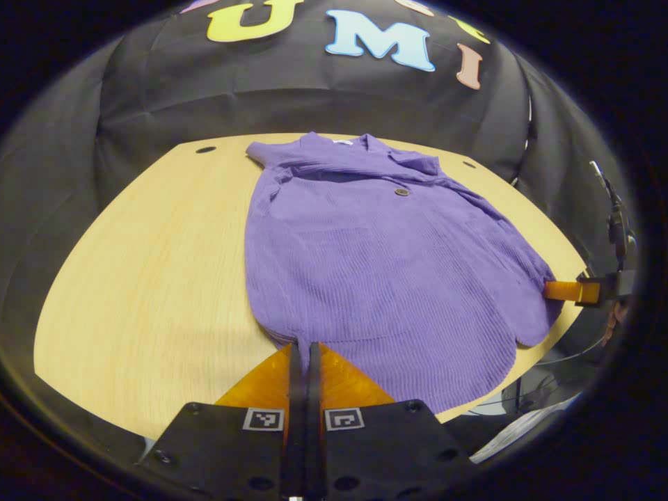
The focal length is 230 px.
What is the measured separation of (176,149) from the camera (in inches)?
20.54

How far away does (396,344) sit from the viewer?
0.153 meters

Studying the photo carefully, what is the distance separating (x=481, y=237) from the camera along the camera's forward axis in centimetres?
27.3

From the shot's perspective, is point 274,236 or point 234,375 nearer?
point 234,375

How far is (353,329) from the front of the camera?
16.0 cm

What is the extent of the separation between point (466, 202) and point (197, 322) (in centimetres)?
44.7

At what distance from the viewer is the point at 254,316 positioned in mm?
155

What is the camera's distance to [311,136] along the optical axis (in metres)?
0.513

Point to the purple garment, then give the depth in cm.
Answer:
(388, 265), 21.7 cm

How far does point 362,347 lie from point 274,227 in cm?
16.6

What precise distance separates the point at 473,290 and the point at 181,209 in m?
0.396

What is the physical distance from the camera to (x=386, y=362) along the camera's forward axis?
0.462 ft

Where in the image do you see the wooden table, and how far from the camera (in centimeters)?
(152, 292), 15.9 centimeters

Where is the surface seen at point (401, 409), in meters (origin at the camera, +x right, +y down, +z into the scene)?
(0.029, 0.069, 0.062)

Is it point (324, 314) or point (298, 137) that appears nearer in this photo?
point (324, 314)

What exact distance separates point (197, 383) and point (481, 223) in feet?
1.395

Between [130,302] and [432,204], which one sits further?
[432,204]

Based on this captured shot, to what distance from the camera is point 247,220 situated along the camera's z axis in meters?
0.243

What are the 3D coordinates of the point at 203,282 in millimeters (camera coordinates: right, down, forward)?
(-121, 34, 180)
